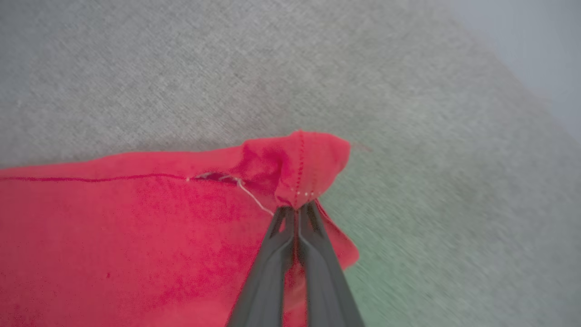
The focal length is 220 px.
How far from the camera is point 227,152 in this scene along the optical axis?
0.113 metres

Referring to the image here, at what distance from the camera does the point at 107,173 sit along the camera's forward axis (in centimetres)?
11.2

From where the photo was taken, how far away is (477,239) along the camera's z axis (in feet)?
0.426

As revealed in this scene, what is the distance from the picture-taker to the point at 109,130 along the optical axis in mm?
119

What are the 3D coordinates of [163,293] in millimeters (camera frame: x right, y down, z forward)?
(-64, 66, 112)

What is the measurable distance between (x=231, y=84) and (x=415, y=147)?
109 millimetres

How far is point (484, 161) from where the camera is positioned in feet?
0.429

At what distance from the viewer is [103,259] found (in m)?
0.111

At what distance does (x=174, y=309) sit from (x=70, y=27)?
0.539 feet

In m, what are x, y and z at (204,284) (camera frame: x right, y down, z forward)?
(-0.043, 0.062, 0.112)

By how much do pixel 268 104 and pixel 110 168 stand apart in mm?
88

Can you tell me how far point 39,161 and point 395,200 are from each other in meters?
0.201

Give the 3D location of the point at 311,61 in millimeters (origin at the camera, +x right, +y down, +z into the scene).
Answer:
(12, -57, 124)

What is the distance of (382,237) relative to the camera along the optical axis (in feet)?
0.411

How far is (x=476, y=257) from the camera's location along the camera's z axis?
0.130 m

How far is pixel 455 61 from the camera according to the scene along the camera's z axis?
0.429ft

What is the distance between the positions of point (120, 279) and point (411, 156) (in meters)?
0.169

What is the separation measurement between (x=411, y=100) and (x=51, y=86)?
203 millimetres
